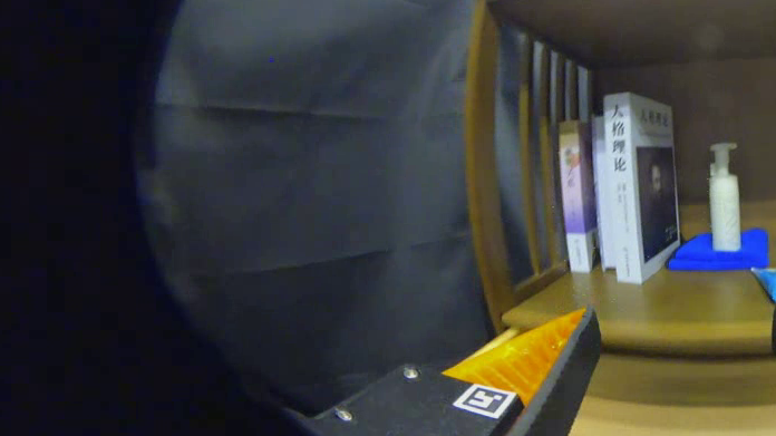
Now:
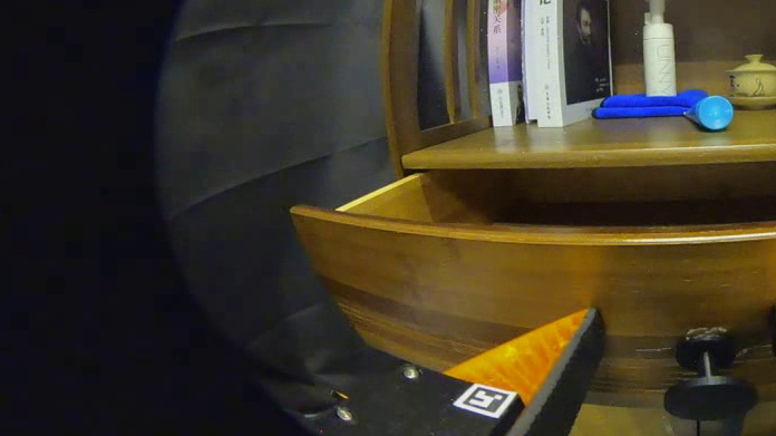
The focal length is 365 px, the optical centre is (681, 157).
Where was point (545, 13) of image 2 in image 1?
[622, 180]
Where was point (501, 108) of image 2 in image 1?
[578, 256]
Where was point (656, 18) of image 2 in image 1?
[721, 171]
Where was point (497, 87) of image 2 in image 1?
[574, 237]
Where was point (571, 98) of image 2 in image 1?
[647, 256]
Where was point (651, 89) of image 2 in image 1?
[718, 242]
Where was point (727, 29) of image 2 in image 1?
out of view
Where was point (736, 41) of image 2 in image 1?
out of view
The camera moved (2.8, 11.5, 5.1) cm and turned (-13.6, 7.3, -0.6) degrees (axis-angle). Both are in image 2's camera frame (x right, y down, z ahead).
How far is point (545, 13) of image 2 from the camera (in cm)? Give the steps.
Match in image 1: (622, 180)
Lens distortion: too large to triangulate
Depth ~ 36.8 cm
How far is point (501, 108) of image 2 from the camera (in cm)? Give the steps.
Match in image 1: (578, 256)
Lens distortion: too large to triangulate
Depth ~ 43.4 cm
